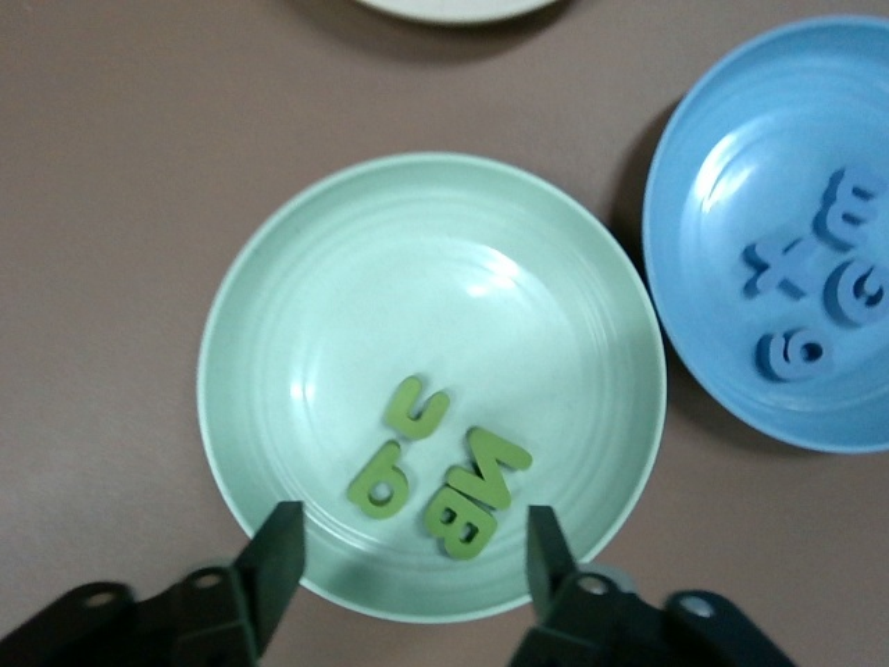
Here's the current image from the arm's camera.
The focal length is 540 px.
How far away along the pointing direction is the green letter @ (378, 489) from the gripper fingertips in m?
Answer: 0.078 metres
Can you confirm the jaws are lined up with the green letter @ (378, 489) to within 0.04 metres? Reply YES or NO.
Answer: YES
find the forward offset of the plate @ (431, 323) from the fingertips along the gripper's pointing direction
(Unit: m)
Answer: 0.086 metres
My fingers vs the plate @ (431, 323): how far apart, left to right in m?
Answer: 0.002 metres to the right
